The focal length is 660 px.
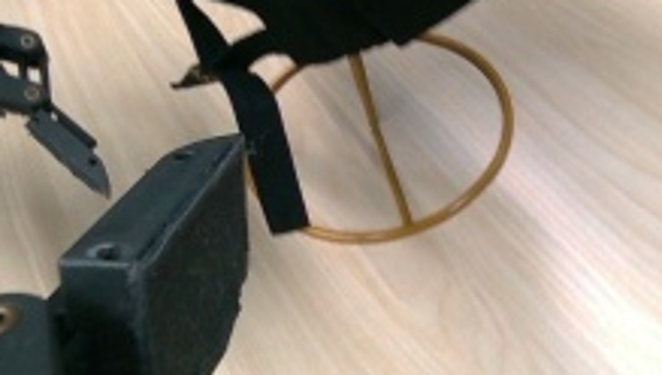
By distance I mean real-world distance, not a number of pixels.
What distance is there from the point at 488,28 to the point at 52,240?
0.951 ft

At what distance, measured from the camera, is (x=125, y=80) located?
46.5cm

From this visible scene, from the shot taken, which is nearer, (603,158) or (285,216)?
(285,216)

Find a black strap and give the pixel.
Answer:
(252, 128)

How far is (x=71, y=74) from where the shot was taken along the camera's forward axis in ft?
1.58

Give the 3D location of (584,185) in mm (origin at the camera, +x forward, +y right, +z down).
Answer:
(328, 131, -1)

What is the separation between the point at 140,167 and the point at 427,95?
17.8cm

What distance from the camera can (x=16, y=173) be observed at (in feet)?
1.42

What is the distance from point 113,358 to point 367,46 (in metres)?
0.17

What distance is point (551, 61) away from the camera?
1.250 feet

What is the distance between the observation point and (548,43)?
390 millimetres

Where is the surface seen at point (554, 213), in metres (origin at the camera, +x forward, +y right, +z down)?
(0.324, 0.113, 0.013)

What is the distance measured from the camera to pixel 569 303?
296 millimetres

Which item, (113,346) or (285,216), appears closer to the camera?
(113,346)

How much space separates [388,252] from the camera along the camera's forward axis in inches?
13.20

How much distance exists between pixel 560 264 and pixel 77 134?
0.22 m

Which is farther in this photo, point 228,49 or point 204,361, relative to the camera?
point 228,49

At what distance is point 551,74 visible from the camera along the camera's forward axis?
0.38 m
